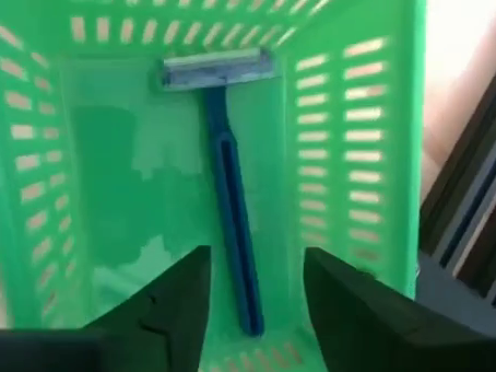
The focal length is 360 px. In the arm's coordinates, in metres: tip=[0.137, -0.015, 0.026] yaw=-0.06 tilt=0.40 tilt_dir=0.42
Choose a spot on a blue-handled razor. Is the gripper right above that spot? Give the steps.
Blue-handled razor: pixel (225, 187)
Going straight down, the gripper lands at: (234, 234)
Offset right in the picture ≈ -0.004 m
Offset up in the picture ≈ 0.019 m
Picture right, in the arm's axes = (cos(yaw), sin(yaw)) = (cos(-0.06), sin(-0.06)) = (0.998, -0.060)
Picture up, in the arm's axes = (-sin(yaw), cos(yaw)) = (0.060, 0.998)
Move = offset right × picture right + offset up × picture up = -0.004 × (0.998, -0.060) + 0.019 × (0.060, 0.998) = (-0.003, 0.019) m
Target = tip + move = (0.137, -0.015) + (-0.003, 0.019) = (0.134, 0.004) m
Length of the move = √((-0.003)² + 0.019²) = 0.019 m
Lined up (within 0.02 m)? 0.019 < 0.02, so yes
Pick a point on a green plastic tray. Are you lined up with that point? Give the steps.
Green plastic tray: pixel (179, 164)
Going straight down, the gripper lands at: (234, 234)
Offset right in the picture ≈ -0.020 m
Offset up in the picture ≈ 0.027 m
Picture right, in the arm's axes = (cos(yaw), sin(yaw)) = (cos(-0.06), sin(-0.06)) = (0.998, -0.060)
Picture up, in the arm's axes = (-sin(yaw), cos(yaw)) = (0.060, 0.998)
Move = offset right × picture right + offset up × picture up = -0.020 × (0.998, -0.060) + 0.027 × (0.060, 0.998) = (-0.018, 0.028) m
Target = tip + move = (0.137, -0.015) + (-0.018, 0.028) = (0.119, 0.013) m
Length of the move = √((-0.018)² + 0.028²) = 0.033 m
Lined up (within 0.02 m)? 0.033 ≥ 0.02, so no
